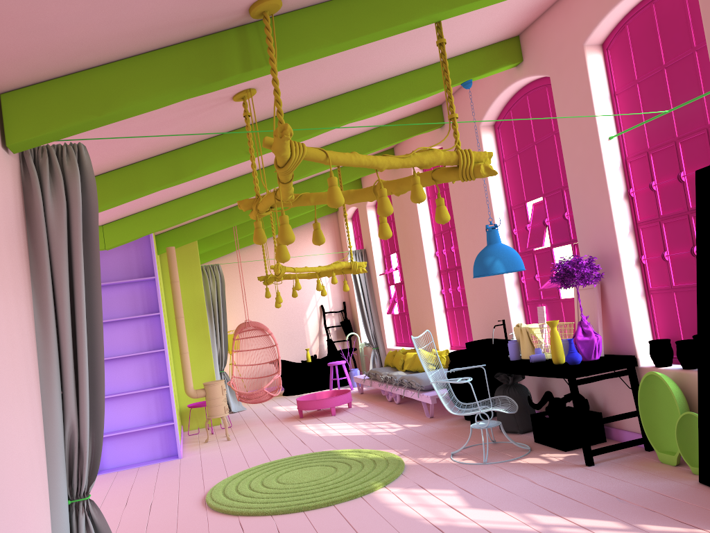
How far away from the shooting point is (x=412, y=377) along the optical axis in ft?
28.6

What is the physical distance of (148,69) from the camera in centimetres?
340

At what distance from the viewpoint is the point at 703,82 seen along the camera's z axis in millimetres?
4593

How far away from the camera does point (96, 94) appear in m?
3.31

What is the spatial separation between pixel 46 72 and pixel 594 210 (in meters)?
4.53

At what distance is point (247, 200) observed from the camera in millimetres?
4690

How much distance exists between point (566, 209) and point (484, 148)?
4.98 feet

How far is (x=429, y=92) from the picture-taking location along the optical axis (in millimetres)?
6079

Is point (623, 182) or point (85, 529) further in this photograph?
point (623, 182)

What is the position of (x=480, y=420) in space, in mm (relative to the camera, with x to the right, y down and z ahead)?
(1518, 1777, 7458)

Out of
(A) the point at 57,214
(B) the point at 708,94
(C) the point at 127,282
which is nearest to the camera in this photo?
(A) the point at 57,214

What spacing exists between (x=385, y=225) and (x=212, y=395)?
17.1 feet

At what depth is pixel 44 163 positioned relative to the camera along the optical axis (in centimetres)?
354

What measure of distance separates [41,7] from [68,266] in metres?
1.48

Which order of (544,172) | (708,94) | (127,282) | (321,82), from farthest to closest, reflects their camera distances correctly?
1. (127,282)
2. (544,172)
3. (321,82)
4. (708,94)

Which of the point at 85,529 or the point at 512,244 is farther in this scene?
the point at 512,244

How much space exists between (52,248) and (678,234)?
4.60m

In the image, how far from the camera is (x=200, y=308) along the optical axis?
1017 cm

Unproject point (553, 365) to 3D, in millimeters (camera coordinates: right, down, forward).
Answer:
(1763, 814, 5458)

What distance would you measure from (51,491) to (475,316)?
5.95 meters

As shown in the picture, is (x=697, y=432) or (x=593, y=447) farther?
(x=593, y=447)

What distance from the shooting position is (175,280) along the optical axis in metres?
8.72

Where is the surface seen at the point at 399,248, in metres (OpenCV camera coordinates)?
(0.77, -0.44, 10.63)
